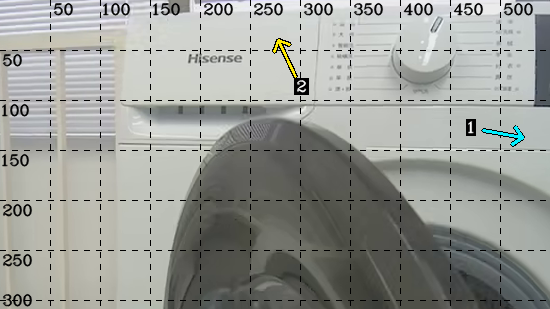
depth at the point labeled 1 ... 47.1 centimetres
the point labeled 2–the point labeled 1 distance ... 23.8 centimetres
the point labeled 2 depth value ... 50.9 centimetres
